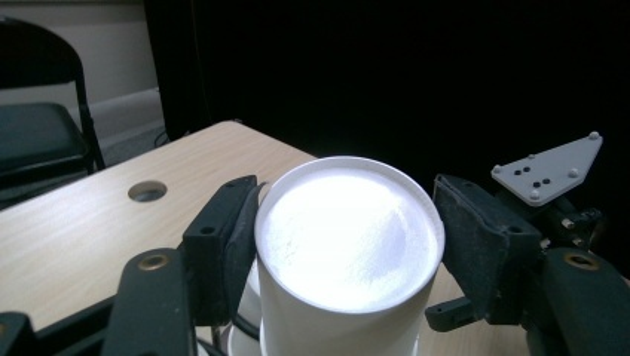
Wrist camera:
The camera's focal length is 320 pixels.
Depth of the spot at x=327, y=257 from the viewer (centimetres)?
8.3 cm.
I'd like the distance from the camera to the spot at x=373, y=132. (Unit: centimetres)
102.1 cm.
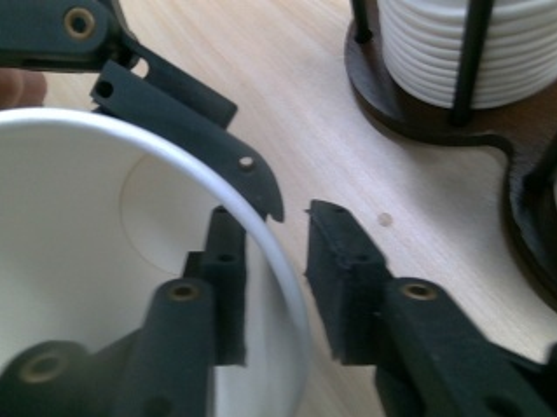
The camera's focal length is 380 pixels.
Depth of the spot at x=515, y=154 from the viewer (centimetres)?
15.4 cm.
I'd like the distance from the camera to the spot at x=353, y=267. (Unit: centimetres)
7.4 cm.
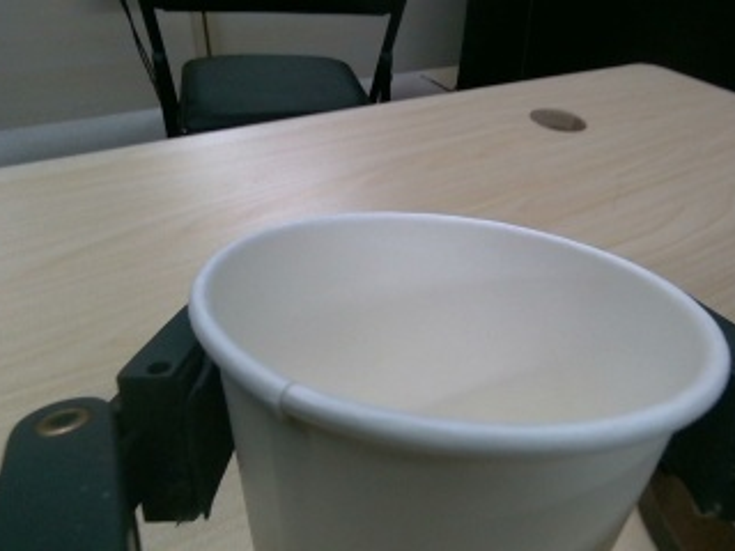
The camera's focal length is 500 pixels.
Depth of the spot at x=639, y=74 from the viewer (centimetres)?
54.4 cm.
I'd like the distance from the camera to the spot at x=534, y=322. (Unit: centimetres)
9.1 cm.
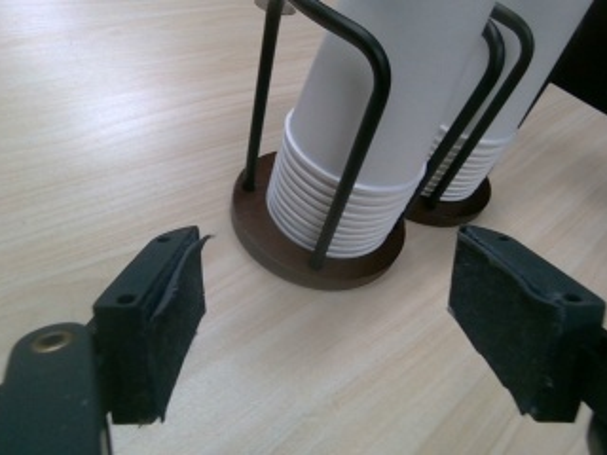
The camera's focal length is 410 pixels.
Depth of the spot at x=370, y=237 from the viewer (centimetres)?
22.5 cm.
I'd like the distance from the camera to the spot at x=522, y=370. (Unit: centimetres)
7.7 cm.
